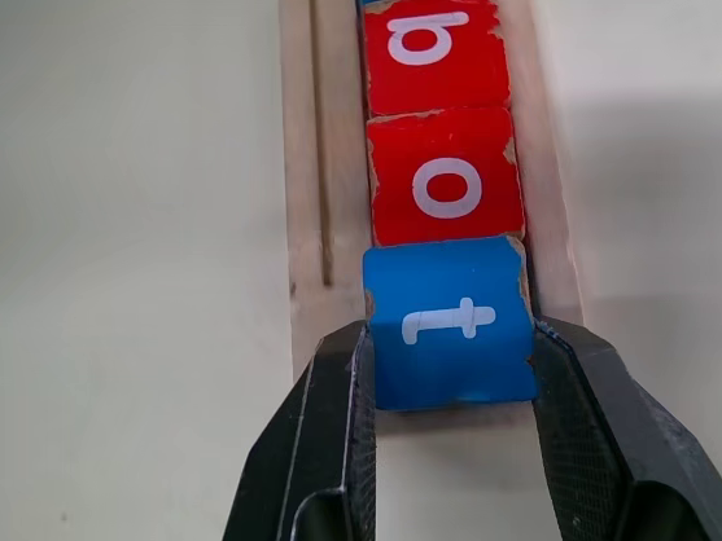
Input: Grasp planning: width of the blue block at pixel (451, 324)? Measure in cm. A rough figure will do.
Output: Probably around 3 centimetres.
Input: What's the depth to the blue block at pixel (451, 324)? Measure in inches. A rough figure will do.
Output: I'd say 4 inches.
